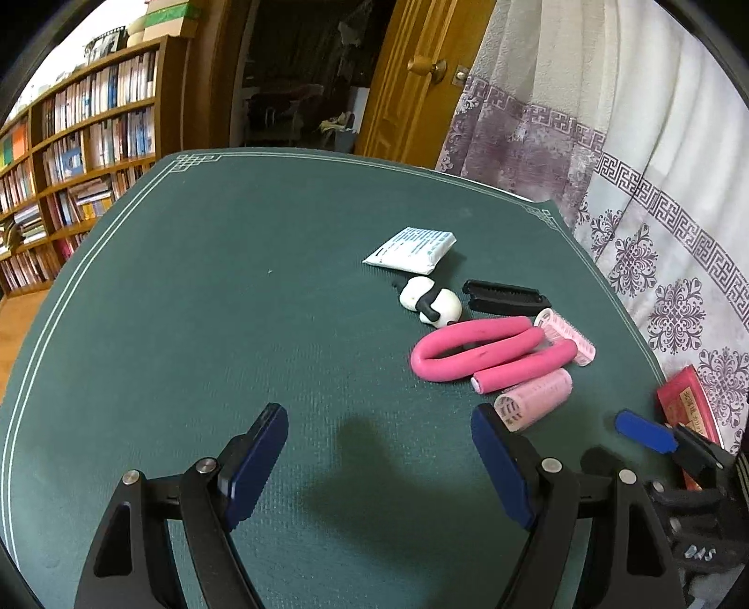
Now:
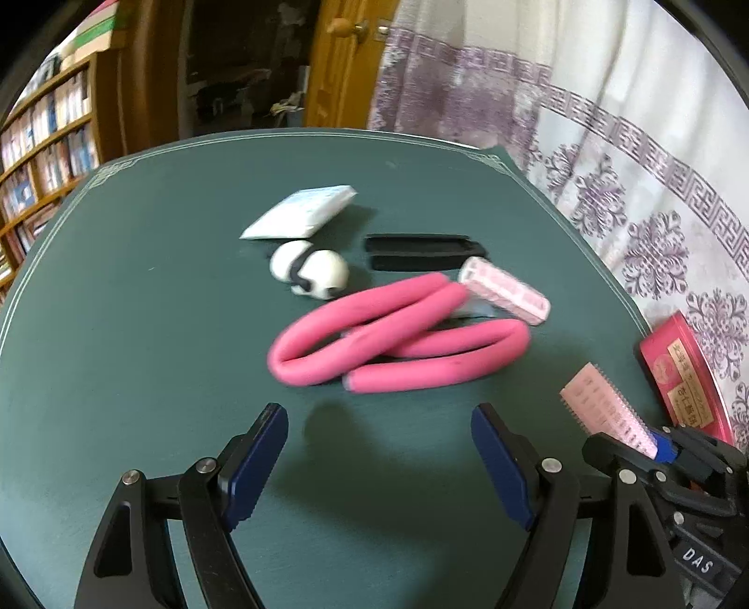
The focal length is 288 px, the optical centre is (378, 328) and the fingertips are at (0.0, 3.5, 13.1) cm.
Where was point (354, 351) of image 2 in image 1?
[477, 360]
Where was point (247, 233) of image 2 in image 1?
[371, 259]
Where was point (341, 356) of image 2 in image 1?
[468, 362]
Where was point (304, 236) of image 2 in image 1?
[425, 273]
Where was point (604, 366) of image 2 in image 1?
[629, 405]
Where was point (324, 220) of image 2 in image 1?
[437, 261]
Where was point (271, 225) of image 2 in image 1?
[395, 257]
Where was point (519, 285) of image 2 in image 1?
[576, 332]
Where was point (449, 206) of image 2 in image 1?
[518, 259]
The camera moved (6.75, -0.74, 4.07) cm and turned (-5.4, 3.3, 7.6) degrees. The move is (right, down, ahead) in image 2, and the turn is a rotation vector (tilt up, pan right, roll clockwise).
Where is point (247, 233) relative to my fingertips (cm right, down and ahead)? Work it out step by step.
Match in image 1: (371, 259)
Lens distortion: too large to triangulate
Estimated depth ≈ 19.0 cm
Right of the camera ≈ -9.7 cm
Down from the camera ≈ -7.1 cm
From the fingertips = (right, down, depth) - fingertips = (-9.7, -7.1, 19.0) - (0.0, 3.5, 13.1) = (-9.7, -10.6, 5.9) cm
Is that point where the fingertips would close? no
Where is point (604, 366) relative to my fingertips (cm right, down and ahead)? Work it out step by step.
Match in image 1: (629, 405)
Lens distortion: too large to triangulate
Estimated depth ≈ 20.0 cm
Right of the camera ≈ 20.5 cm
Down from the camera ≈ 3.4 cm
From the fingertips = (right, down, depth) - fingertips = (20.5, 3.4, 20.0) - (0.0, 3.5, 13.1) = (20.5, -0.1, 6.9) cm
Is that point where the fingertips would close? no
